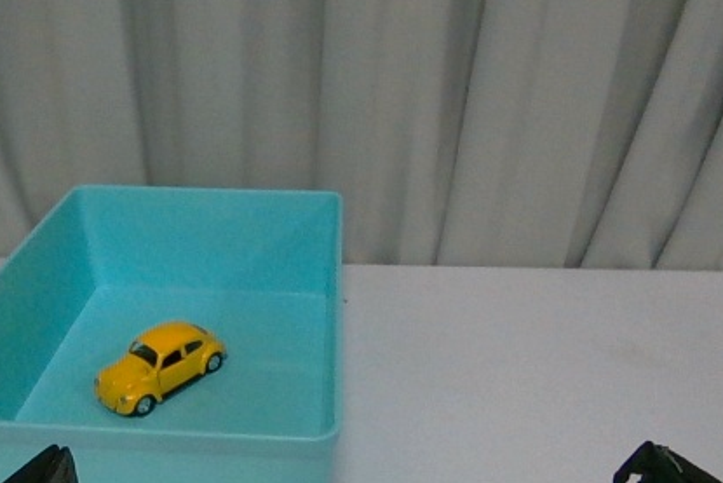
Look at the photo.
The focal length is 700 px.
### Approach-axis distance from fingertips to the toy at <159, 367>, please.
0.321 m

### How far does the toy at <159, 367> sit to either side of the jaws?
Left by 0.094 m

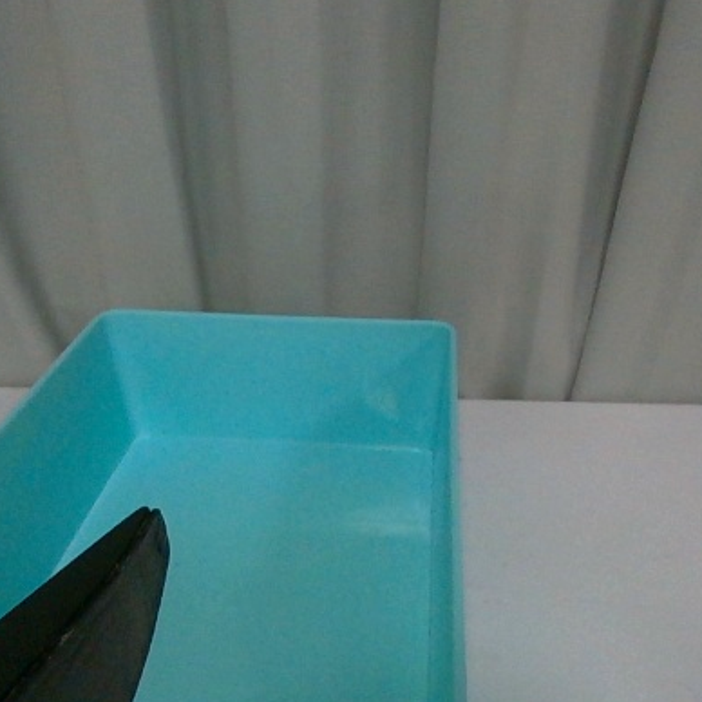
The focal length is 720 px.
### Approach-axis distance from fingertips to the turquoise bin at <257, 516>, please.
0.273 m

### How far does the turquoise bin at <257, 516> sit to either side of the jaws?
Left by 0.087 m

